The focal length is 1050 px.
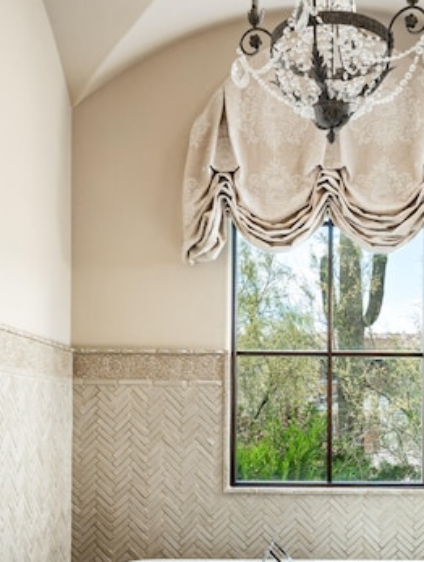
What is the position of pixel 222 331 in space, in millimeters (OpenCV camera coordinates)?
(50, 227, 4750)

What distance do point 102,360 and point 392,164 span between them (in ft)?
5.14

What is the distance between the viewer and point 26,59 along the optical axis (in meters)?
4.13

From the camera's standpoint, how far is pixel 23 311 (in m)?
4.10

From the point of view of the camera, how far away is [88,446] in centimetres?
475

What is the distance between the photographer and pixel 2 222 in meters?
3.85

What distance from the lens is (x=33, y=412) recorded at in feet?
13.6

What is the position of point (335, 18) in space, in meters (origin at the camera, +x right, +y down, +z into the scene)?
(0.34, -0.71, 2.85)

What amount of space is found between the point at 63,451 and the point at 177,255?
1.00 metres

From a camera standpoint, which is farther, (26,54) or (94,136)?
(94,136)

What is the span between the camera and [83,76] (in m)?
4.71

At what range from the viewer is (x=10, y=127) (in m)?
3.94

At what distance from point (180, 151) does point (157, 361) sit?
0.96 meters

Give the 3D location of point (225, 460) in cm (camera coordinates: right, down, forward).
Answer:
(6, 80, 467)

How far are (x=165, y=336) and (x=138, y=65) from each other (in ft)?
4.07

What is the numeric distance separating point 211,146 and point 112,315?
88 centimetres

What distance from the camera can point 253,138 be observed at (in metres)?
4.75

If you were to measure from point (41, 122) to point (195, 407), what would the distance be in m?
1.39

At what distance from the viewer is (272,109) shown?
15.6 ft
